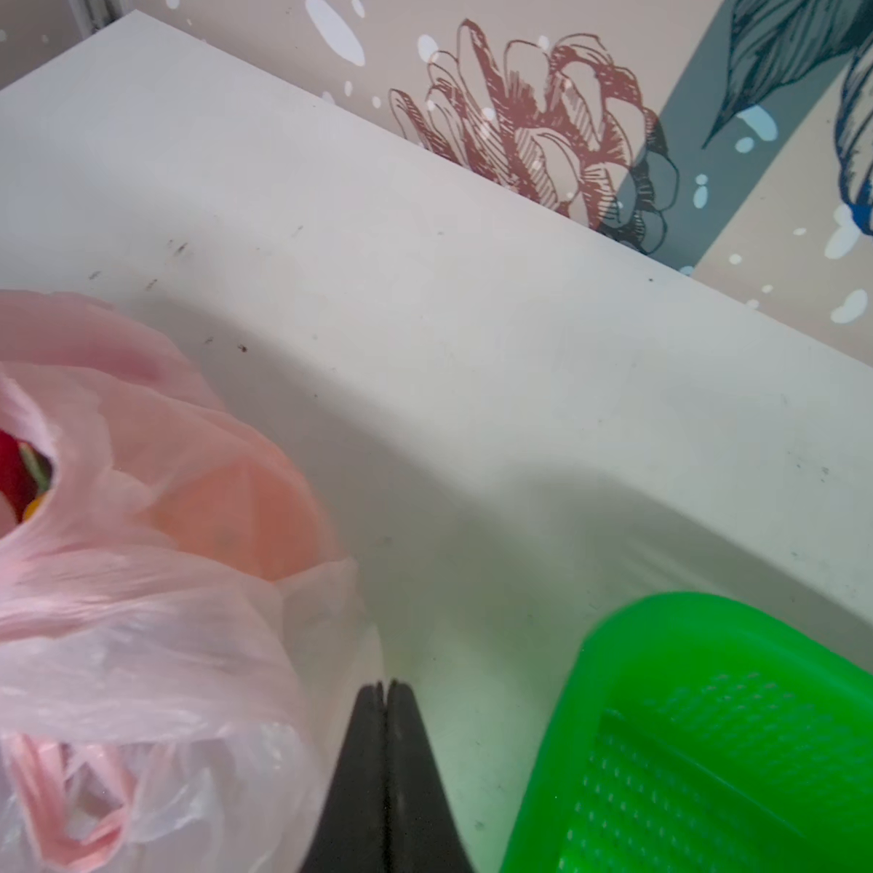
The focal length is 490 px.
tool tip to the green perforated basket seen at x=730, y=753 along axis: 82 mm
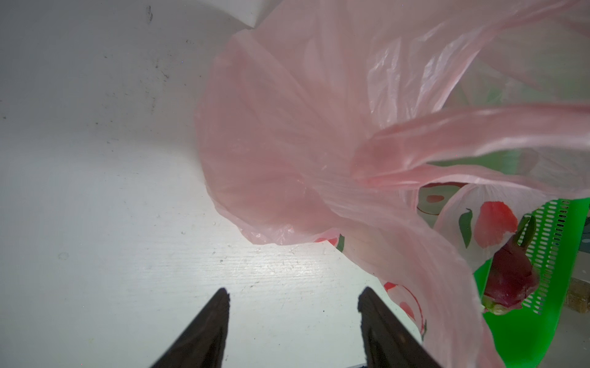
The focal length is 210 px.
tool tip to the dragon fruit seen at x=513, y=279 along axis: 129 mm
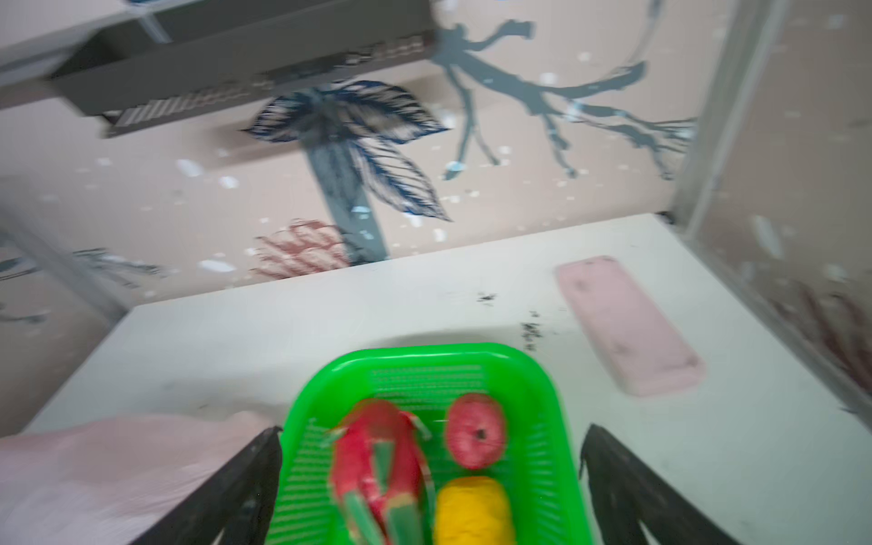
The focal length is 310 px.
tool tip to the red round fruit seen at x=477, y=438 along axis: 132 mm
